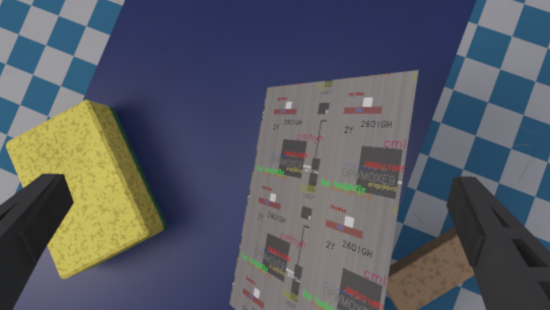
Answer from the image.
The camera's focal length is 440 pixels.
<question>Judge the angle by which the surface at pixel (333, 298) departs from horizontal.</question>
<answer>52 deg</answer>
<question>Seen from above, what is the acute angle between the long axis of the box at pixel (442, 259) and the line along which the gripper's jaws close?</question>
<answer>32 deg</answer>
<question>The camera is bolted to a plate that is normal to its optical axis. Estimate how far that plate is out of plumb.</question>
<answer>82 deg</answer>
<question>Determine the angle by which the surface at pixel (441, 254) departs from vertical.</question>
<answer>89 deg</answer>
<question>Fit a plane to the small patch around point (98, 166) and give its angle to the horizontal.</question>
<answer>0 deg</answer>
